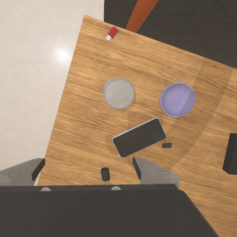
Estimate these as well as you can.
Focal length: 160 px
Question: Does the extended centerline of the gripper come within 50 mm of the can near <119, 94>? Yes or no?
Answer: No

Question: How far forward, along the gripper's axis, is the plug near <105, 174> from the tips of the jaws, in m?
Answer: Still 0.348 m.

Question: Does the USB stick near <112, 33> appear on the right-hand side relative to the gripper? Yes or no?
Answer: Yes

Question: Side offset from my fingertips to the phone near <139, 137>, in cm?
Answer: 13.0 cm right, more or less.

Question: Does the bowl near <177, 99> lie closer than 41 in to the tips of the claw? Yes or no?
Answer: Yes

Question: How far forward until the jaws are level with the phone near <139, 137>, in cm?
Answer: Approx. 36.1 cm.

